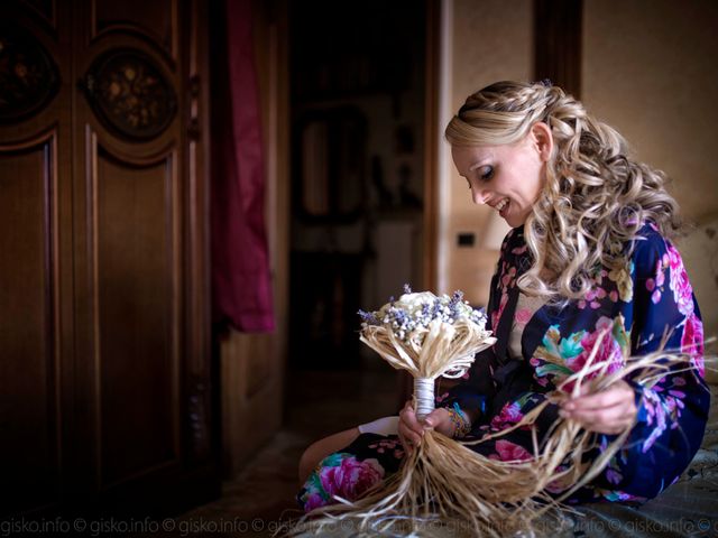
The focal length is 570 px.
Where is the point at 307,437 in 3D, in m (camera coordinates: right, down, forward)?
(-0.31, 1.04, 3.49)

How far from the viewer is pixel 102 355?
213 cm

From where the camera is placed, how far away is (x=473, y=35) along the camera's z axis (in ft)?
10.0

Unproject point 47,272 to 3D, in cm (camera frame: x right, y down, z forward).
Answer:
(-106, 1, 193)

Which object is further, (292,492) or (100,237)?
(292,492)

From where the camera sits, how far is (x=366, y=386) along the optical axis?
4898mm

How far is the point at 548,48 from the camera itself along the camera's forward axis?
9.37 ft

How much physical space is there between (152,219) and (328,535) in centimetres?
168

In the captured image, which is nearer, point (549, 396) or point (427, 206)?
point (549, 396)

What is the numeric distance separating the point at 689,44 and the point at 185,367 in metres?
2.61

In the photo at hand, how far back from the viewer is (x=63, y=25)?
1.93 metres

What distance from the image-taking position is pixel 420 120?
5457 mm

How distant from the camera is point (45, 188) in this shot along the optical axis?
1916mm

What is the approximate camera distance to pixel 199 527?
2.32m

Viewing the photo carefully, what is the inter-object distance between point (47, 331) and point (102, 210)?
47cm

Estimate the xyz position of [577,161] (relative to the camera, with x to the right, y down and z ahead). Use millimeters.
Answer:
(480, -236, 1247)

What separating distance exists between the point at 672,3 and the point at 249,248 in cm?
220

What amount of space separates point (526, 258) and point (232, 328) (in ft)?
6.11

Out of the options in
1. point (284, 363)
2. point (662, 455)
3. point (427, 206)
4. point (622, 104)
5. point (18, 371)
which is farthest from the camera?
point (284, 363)

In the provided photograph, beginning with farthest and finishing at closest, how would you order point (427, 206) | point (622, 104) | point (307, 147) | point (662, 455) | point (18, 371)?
point (307, 147), point (427, 206), point (622, 104), point (18, 371), point (662, 455)

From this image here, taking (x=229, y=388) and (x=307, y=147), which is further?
(x=307, y=147)

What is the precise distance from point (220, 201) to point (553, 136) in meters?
1.83

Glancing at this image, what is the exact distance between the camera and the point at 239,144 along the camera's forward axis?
2.69 m
